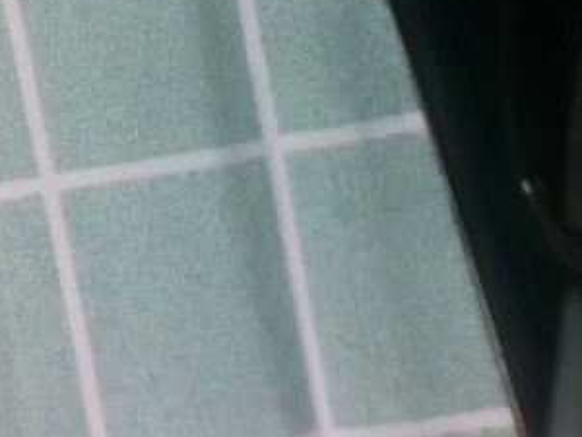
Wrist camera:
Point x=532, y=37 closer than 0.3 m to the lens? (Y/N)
Y
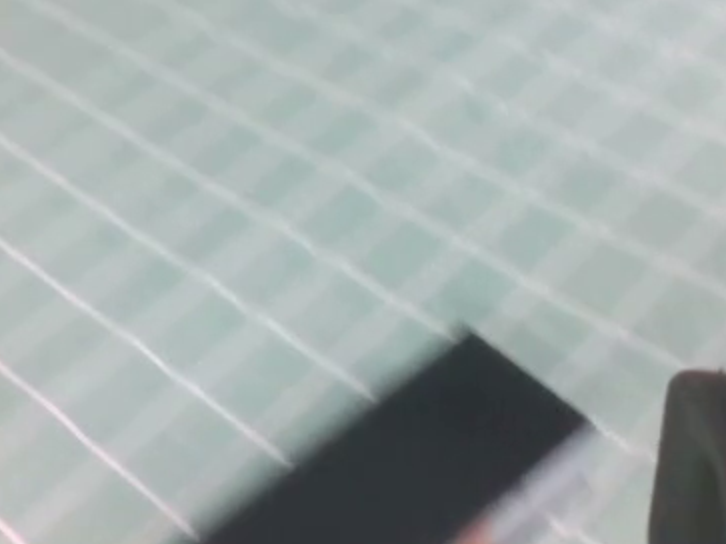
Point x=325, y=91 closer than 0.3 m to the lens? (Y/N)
N
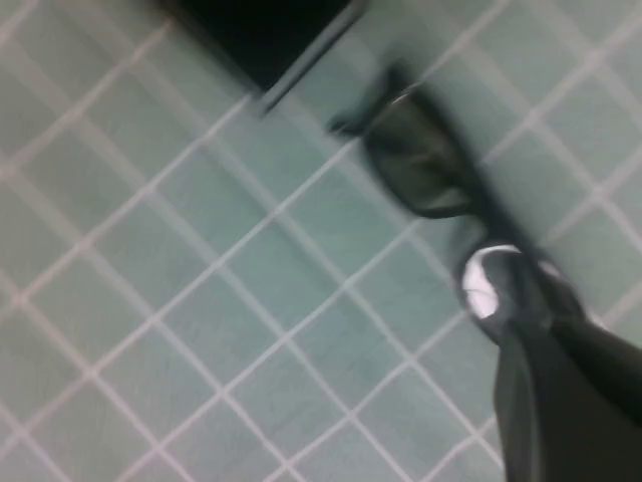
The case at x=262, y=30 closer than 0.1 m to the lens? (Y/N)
N
